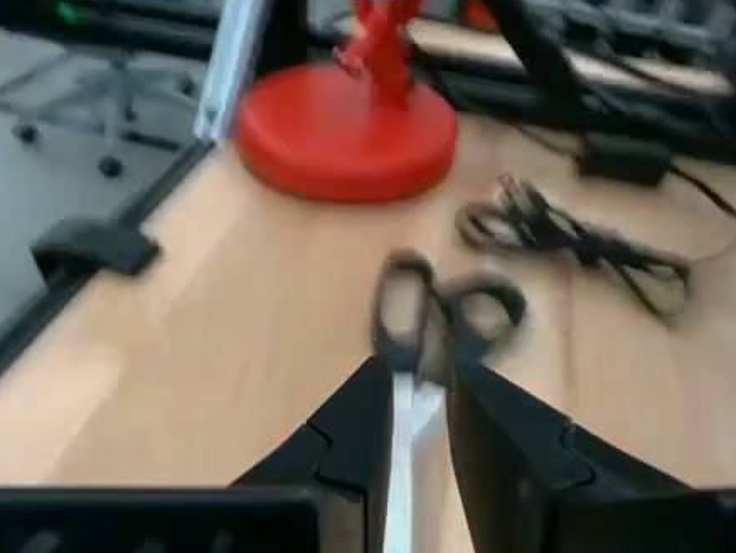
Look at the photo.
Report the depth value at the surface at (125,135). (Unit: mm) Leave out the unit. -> 1822
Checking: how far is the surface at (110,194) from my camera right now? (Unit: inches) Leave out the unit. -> 62.6
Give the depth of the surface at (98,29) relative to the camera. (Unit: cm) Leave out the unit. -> 46.9
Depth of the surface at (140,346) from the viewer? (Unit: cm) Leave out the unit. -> 24.2
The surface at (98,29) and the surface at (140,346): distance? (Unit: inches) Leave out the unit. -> 14.1
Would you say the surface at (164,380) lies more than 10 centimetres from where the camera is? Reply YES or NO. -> YES.
